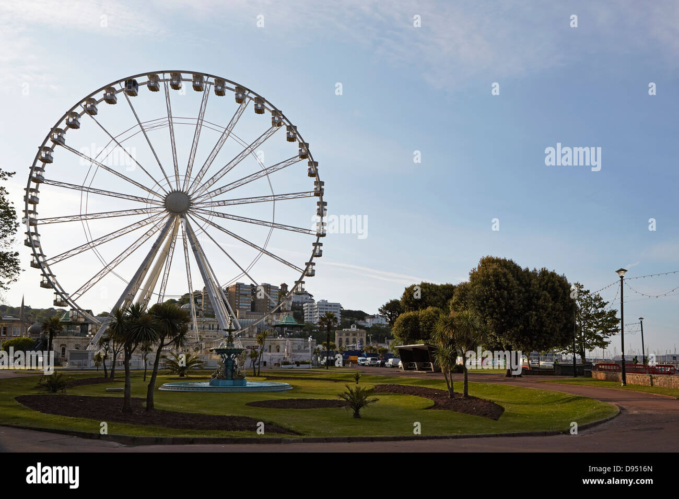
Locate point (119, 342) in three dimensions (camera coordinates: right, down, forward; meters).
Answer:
(-9.51, 4.01, 24.81)

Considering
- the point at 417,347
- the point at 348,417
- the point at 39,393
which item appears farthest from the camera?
the point at 417,347

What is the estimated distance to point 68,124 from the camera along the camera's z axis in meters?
45.2

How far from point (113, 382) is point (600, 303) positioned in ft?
178

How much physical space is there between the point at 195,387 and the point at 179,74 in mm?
24699

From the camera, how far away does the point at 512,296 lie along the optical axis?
57.6m

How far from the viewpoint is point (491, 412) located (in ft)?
84.0

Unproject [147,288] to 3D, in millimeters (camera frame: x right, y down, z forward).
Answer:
(-15745, 3192, 47000)

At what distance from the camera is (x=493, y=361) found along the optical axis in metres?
79.2

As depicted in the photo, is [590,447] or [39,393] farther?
[39,393]

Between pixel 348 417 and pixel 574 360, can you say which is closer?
pixel 348 417

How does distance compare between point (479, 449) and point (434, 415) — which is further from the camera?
point (434, 415)

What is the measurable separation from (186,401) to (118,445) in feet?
54.2

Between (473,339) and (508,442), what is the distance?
17.3 meters

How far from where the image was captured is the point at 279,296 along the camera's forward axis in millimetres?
62906

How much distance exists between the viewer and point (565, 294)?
199ft

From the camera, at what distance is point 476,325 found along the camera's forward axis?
33.4 m

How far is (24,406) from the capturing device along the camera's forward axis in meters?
25.0

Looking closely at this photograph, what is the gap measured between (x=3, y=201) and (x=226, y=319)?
60.0ft

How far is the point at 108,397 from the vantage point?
31062 mm

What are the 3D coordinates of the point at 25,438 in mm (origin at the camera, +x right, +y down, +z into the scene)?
(-8824, 5303, 16094)

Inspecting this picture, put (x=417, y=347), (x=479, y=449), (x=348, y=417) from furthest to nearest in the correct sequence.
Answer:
(x=417, y=347)
(x=348, y=417)
(x=479, y=449)
